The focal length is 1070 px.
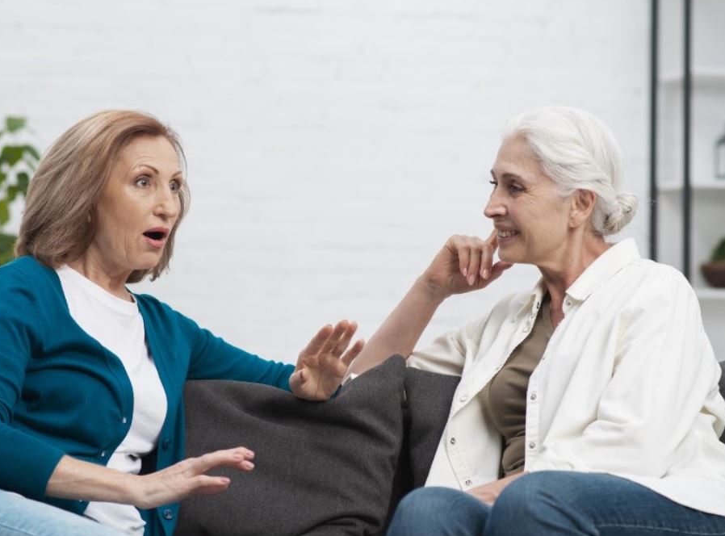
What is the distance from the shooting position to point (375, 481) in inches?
87.8

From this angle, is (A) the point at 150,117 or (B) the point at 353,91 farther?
(B) the point at 353,91

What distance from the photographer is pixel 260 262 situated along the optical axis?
437 cm

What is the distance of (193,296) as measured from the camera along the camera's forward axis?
434 centimetres

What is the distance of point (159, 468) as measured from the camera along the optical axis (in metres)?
2.07

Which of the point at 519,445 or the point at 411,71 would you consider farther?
the point at 411,71

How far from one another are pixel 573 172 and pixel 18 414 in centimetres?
117

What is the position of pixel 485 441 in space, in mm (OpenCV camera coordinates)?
(254, 357, 2212)

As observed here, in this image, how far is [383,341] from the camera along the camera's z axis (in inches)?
97.7

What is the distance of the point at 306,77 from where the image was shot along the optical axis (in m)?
4.41

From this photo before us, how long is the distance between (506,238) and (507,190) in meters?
0.10

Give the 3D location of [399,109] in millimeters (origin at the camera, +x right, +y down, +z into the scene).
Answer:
(152, -658, 4458)

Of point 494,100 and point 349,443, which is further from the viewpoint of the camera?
point 494,100

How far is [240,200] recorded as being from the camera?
4.36 m

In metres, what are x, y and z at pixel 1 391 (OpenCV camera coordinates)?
(-0.59, 0.20, 1.75)

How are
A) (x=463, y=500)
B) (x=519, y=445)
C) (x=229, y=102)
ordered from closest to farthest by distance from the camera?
(x=463, y=500)
(x=519, y=445)
(x=229, y=102)

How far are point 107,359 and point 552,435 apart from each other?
32.6 inches

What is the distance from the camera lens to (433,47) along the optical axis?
14.7 ft

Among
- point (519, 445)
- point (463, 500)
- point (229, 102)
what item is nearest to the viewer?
point (463, 500)

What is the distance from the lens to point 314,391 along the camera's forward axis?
2.26 meters

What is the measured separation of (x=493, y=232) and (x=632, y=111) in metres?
2.46

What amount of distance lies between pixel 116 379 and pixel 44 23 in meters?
2.71

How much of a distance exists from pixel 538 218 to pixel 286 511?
79cm
